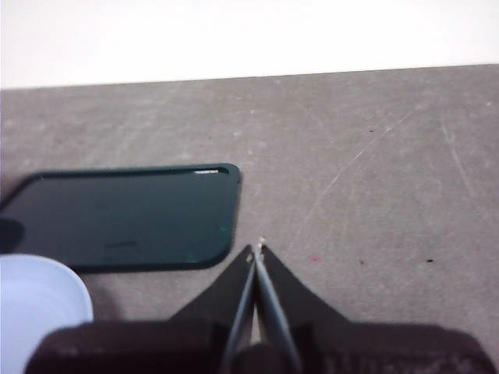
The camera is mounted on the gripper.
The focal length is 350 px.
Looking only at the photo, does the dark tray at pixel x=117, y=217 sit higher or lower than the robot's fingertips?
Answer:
higher
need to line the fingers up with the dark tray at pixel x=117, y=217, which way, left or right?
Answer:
left
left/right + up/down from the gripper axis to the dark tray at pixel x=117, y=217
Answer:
left 0.136 m; down 0.082 m
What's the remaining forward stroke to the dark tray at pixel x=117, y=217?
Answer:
0.206 m
